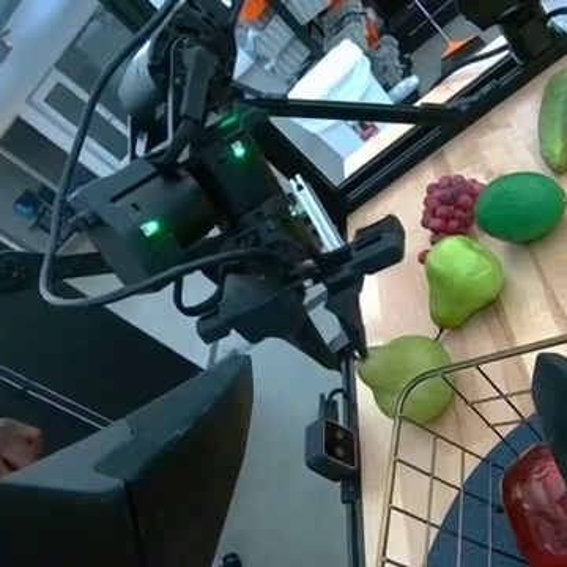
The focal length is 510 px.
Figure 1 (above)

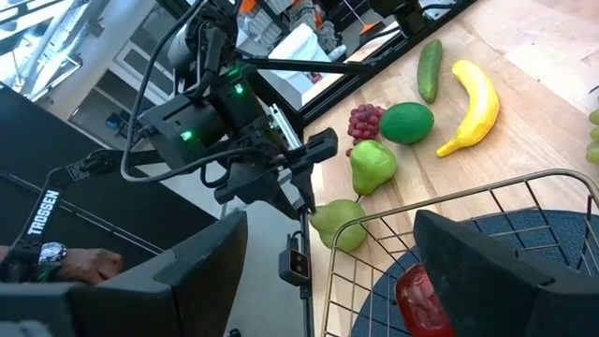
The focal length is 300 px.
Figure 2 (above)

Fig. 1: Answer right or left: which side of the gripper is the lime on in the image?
Right.
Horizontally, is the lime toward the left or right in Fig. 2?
Right.
